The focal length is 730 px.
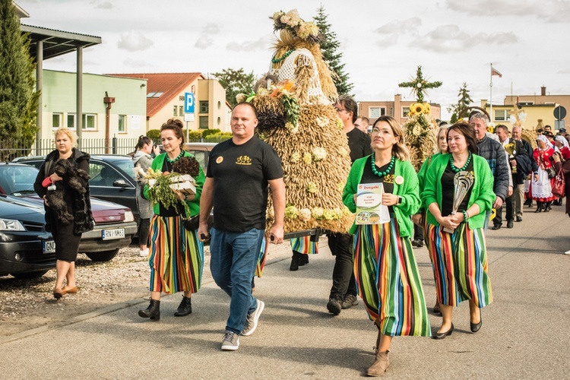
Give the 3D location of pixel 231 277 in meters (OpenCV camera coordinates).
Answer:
(-0.45, 0.74, 6.11)

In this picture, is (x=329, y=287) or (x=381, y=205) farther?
(x=329, y=287)

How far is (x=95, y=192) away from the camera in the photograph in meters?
13.0

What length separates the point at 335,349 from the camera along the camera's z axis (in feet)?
20.2

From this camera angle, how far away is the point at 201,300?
816cm

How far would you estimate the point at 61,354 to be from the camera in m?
6.00

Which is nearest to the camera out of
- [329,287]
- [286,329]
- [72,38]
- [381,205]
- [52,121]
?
[381,205]

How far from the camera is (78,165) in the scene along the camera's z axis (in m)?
8.38

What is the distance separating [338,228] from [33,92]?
2722cm

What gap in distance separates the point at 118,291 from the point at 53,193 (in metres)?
1.45

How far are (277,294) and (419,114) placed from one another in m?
4.21

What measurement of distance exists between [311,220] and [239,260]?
4.63 ft

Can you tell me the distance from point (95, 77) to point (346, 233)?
38.1 m

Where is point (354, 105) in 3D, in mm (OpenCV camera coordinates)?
(799, -974, 8367)

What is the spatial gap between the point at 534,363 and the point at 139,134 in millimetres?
45015

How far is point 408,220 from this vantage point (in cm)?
593

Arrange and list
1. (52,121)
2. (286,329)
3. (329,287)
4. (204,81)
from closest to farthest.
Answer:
(286,329)
(329,287)
(52,121)
(204,81)

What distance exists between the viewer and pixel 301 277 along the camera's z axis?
9656 millimetres

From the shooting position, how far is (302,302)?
8.12 meters

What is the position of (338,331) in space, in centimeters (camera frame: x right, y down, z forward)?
(50, 132, 677)

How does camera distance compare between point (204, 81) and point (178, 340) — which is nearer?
point (178, 340)

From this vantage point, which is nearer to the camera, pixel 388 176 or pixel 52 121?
pixel 388 176

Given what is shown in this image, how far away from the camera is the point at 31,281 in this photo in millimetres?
9406
